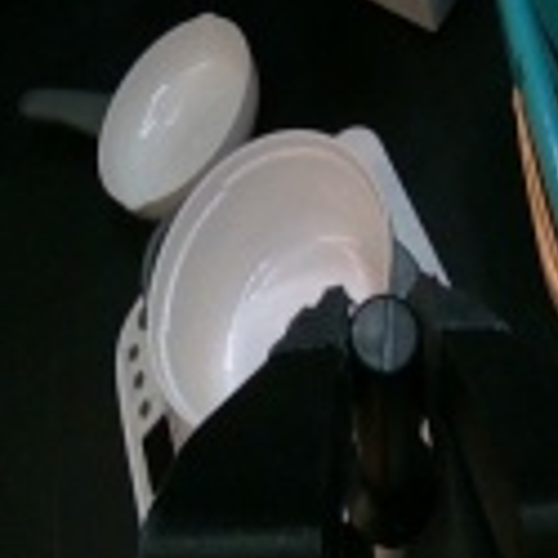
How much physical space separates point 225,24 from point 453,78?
163mm

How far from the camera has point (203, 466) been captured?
87 millimetres

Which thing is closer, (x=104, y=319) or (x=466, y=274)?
(x=466, y=274)

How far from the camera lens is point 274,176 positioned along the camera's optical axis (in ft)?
1.155

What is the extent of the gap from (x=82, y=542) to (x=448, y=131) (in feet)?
0.854

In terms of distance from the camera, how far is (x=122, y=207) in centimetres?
48.3

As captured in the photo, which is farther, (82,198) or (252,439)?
(82,198)

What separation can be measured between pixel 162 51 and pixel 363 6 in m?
0.143

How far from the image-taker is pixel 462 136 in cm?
38.6

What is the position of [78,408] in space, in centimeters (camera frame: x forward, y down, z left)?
(42.6, 5.6, 11.6)

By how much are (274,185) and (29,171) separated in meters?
0.269

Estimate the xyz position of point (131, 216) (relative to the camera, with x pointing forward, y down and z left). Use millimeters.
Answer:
(475, -31, 96)

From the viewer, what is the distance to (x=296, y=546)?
0.246ft

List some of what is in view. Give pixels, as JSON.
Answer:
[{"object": "sharpener", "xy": [372, 341]}]

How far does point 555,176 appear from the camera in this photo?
236 millimetres

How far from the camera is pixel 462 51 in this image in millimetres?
412

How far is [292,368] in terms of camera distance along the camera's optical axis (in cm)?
10.6
